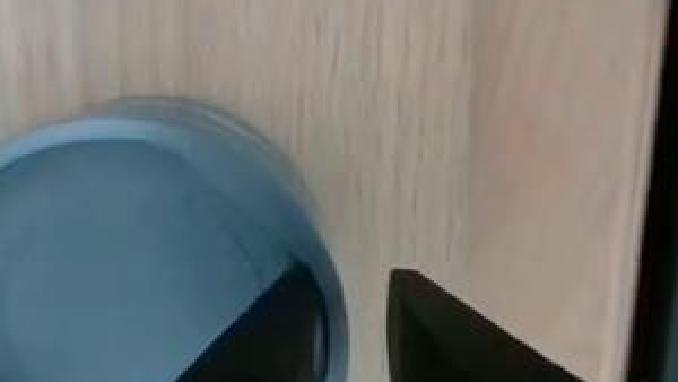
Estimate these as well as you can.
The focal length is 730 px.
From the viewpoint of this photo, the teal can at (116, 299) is 122 mm away.
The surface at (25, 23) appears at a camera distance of 121 mm.
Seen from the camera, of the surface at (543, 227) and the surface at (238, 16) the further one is the surface at (543, 227).
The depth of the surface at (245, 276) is 123 mm.
